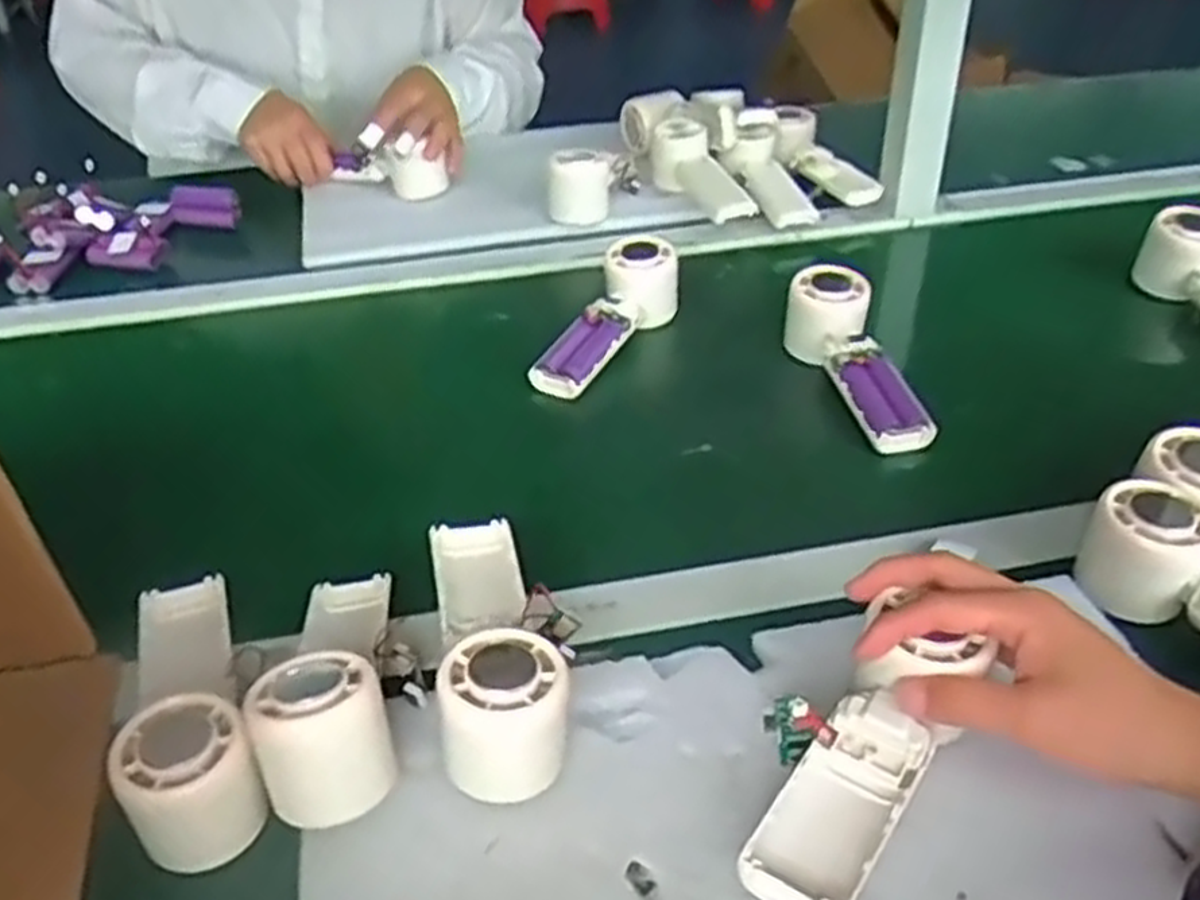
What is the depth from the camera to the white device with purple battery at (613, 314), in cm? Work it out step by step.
Edges: (667, 240), (561, 399)
True span parallel to the image plane ≈ 14.5 cm
Apparent span = √((667 − 561)² + (399 − 240)²) = 191 px
Focal length ≈ 1030 px
Distance = focal length × true span ÷ apparent span = 1030 × 14.5 ÷ 191 = 78.2 cm
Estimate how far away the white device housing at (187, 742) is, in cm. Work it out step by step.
Edges: (147, 591), (201, 873)
True span parallel to the image plane ≈ 13.5 cm
Apparent span = √((201 − 147)² + (873 − 591)²) = 287 px
Distance = focal length × true span ÷ apparent span = 1030 × 13.5 ÷ 287 = 48.4 cm
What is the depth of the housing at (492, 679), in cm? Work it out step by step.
Edges: (497, 518), (506, 804)
True span parallel to the image plane ≈ 13.8 cm
Apparent span = √((506 − 497)² + (804 − 518)²) = 286 px
Distance = focal length × true span ÷ apparent span = 1030 × 13.8 ÷ 286 = 49.7 cm
